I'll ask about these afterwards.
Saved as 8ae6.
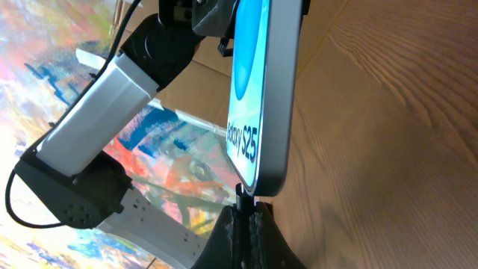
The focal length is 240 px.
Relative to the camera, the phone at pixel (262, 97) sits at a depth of 5.5 cm.
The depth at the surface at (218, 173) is 109.3 cm.
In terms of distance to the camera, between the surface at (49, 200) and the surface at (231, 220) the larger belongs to the surface at (49, 200).
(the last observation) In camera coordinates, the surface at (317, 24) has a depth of 72.2 cm.
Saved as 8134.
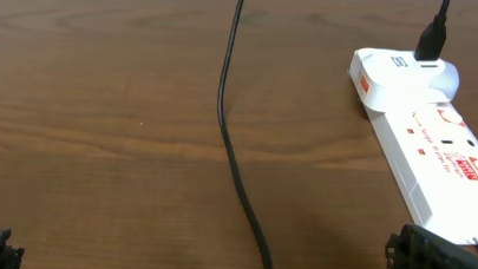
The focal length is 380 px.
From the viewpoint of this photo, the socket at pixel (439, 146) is 28.6 cm away.
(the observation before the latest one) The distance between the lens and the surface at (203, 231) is 133.5 cm.
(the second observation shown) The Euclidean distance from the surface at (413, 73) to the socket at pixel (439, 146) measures 5.8 cm.
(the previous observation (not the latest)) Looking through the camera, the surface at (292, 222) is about 52.1 cm away.
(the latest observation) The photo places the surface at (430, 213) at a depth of 25.5 cm.
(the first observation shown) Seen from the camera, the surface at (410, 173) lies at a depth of 31.3 cm.
